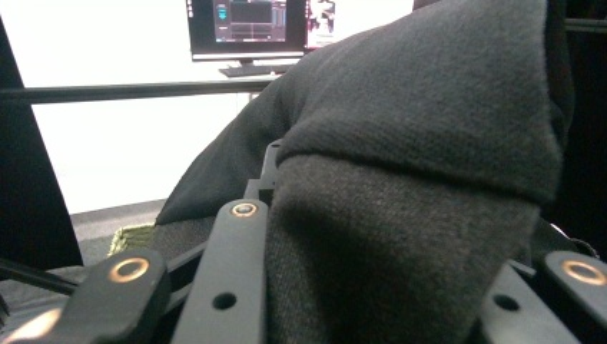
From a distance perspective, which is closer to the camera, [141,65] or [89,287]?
[89,287]

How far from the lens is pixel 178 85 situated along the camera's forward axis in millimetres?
1039

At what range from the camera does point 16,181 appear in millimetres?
1015

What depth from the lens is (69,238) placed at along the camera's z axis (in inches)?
47.83

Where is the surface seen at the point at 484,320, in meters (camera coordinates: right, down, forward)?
(0.033, 0.027, 0.056)

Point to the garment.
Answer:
(430,178)

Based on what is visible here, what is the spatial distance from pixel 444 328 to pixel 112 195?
1802mm

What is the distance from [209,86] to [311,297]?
111.4 cm

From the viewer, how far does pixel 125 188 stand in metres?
1.570

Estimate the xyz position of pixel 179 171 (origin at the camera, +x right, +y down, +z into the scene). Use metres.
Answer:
(-0.666, -0.005, 1.665)

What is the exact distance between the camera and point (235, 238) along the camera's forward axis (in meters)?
0.078

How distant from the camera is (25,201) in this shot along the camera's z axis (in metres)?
1.054

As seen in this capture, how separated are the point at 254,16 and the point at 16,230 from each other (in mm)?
1366

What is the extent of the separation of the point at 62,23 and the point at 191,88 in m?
0.734

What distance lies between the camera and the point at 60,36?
129.2 centimetres

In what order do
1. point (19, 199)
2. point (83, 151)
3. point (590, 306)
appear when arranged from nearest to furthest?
point (590, 306) < point (19, 199) < point (83, 151)

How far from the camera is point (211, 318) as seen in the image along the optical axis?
0.055 m

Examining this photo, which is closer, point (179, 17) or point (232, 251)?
point (232, 251)
